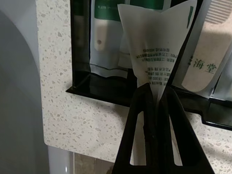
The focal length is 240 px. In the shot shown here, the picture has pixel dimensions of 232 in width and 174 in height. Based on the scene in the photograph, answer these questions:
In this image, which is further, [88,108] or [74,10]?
[88,108]

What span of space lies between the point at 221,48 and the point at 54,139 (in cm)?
23.1

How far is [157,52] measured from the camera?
128mm

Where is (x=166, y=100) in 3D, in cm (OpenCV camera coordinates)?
(2.6, 0.7, 12.3)

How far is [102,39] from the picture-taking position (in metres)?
0.23

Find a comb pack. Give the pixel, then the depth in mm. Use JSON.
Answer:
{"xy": [215, 35], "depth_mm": 199}

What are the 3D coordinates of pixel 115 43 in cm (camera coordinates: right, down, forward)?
(0.0, -4.1, 22.7)

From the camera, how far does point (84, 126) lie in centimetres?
29.5

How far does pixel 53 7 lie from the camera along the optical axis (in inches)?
9.81

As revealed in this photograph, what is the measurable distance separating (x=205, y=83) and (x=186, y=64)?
0.03 meters

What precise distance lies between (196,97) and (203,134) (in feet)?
0.17

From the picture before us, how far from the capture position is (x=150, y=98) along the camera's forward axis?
123 millimetres

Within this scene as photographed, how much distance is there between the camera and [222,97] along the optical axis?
0.22m

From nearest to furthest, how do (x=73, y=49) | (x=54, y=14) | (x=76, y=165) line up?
(x=73, y=49) → (x=54, y=14) → (x=76, y=165)

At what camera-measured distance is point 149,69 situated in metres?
0.13

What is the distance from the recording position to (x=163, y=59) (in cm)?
12.7

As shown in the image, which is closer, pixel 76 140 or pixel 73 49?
pixel 73 49

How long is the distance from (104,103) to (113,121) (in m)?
0.02

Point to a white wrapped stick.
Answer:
(152, 41)
